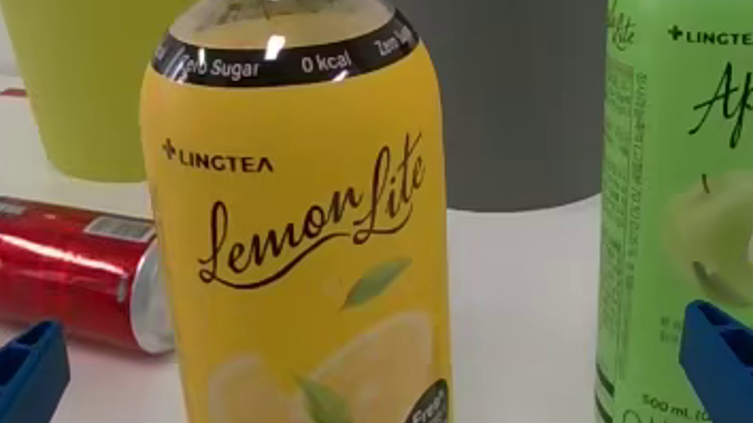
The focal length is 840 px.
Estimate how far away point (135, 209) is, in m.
0.474
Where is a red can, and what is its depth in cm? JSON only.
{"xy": [60, 268], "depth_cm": 33.7}
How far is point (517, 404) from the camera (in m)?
0.302
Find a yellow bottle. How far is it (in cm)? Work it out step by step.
Pixel: (311, 326)
Opposite edges: (169, 281), (445, 265)
Apparent size = √((445 − 169)² + (281 − 265)²) = 276 px
Actual size ≈ 5.7 cm
Distance from the camera = focal length × actual size ÷ apparent size = 840 × 5.7 ÷ 276 = 17.3 cm
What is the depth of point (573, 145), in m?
0.434
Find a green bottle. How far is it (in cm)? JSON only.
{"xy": [722, 200], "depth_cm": 22.4}
